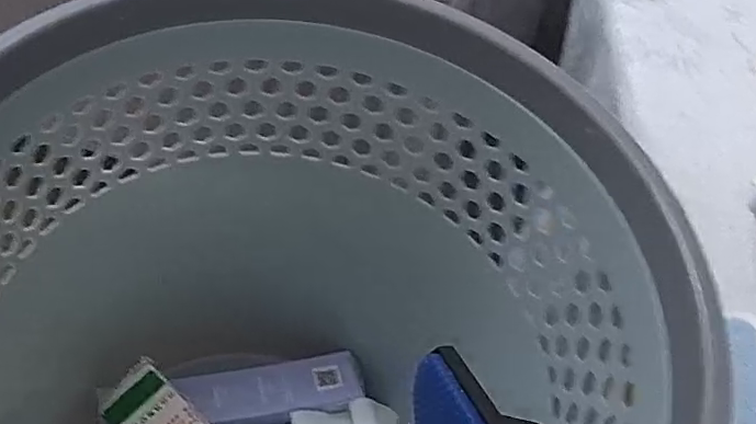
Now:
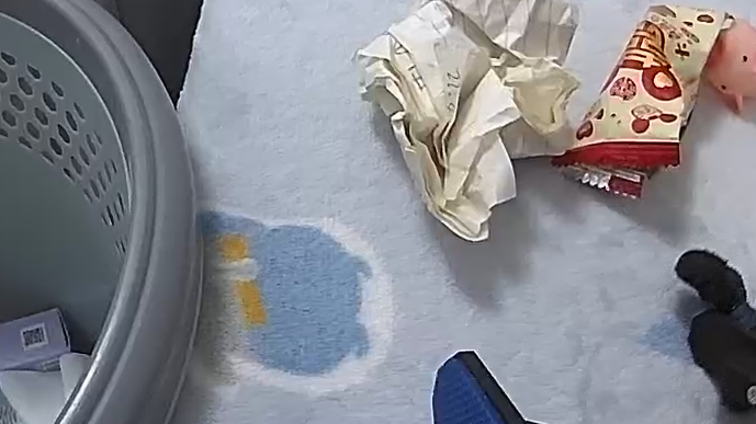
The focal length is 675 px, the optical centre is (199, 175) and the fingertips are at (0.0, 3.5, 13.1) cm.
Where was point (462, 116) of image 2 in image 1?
out of view
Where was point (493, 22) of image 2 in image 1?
out of view
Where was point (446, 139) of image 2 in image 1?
out of view
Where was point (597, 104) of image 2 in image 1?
out of view
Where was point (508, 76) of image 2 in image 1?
out of view
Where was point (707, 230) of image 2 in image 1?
out of view
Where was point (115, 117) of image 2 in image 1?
[629, 210]
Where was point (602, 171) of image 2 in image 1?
out of view
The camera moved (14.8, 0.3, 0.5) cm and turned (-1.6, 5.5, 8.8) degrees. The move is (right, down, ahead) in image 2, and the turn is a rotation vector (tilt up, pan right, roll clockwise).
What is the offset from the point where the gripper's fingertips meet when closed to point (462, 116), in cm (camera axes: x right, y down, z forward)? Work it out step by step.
Same point in image 1: out of view, so can't triangulate
Estimated depth ≈ 17.4 cm
Right of the camera ≈ 7.2 cm
Down from the camera ≈ -1.6 cm
From the fingertips = (right, down, depth) - fingertips = (7.2, -1.6, 17.4) - (0.0, 3.5, 13.1) = (7.2, -5.1, 4.3) cm
Between the fingers? no
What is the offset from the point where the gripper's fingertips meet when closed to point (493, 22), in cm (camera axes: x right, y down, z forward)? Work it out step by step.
Same point in image 1: out of view, so can't triangulate
Estimated depth ≈ 18.9 cm
Right of the camera ≈ 9.0 cm
Down from the camera ≈ -4.7 cm
From the fingertips = (right, down, depth) - fingertips = (9.0, -4.7, 18.9) - (0.0, 3.5, 13.1) = (9.0, -8.2, 5.8) cm
Between the fingers? no
